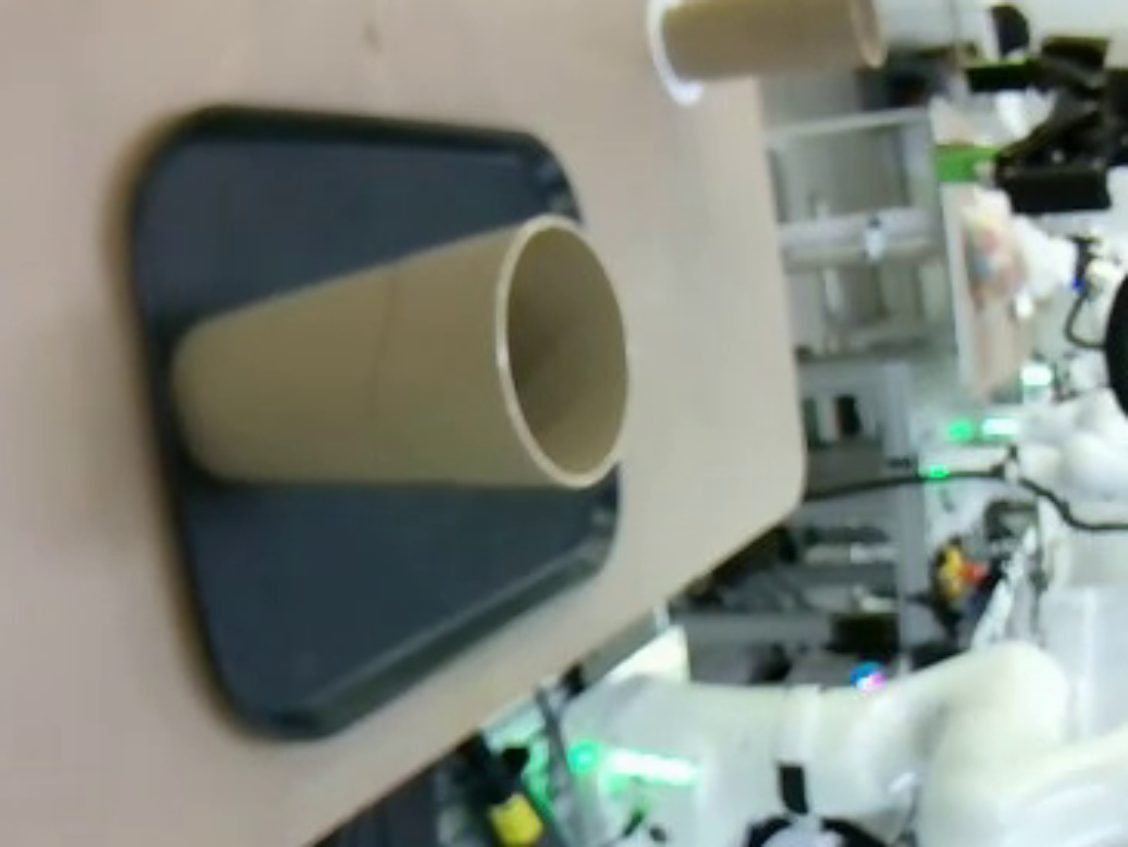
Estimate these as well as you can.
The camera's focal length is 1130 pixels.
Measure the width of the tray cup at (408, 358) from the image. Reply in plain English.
About 7.4 cm, judging by the image.

